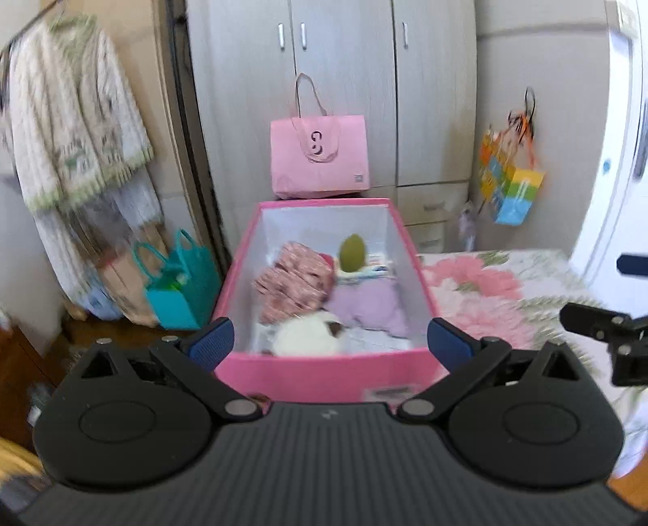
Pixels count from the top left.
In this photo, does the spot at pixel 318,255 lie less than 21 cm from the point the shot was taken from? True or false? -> False.
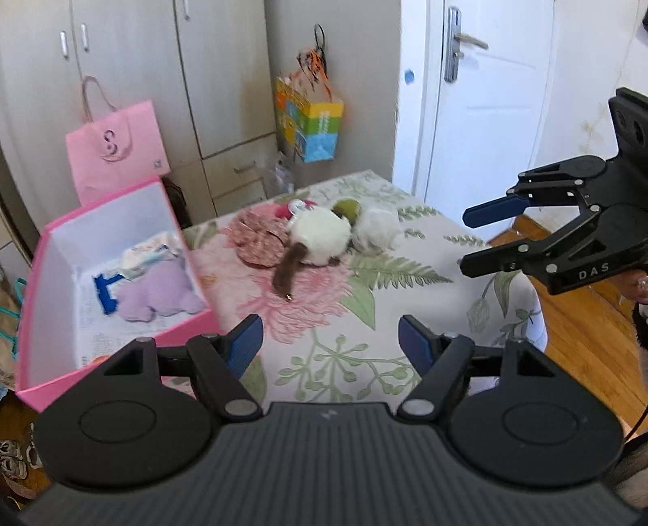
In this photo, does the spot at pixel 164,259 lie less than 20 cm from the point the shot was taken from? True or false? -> False.
